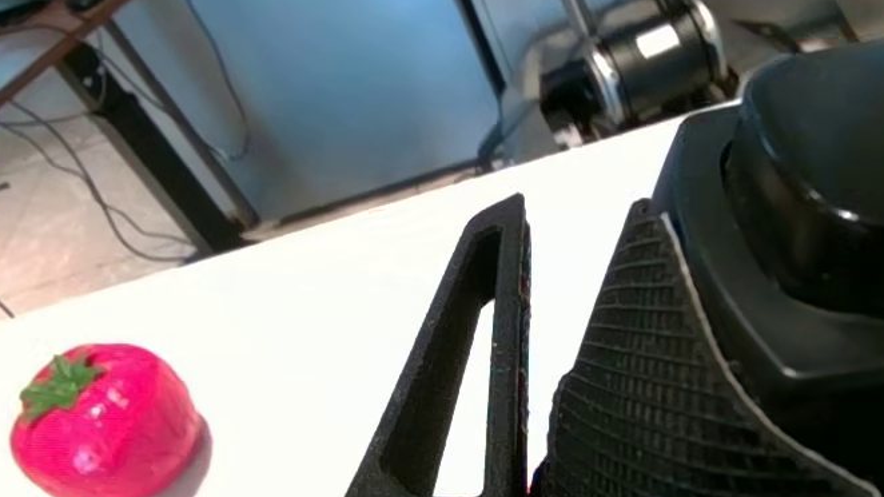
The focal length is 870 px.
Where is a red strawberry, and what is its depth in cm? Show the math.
Location: (104, 425)
Opposite edges: (36, 373), (175, 481)
Span in pixels = √((175 - 36)² + (481 - 373)²) = 176 px
Physical span ≈ 8.1 cm
Distance from the camera = focal length · physical span / span in pixels = 870 · 8.1 / 176 = 40.0 cm
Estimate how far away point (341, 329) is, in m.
0.448
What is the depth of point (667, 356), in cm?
6.8
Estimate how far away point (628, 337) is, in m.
0.074
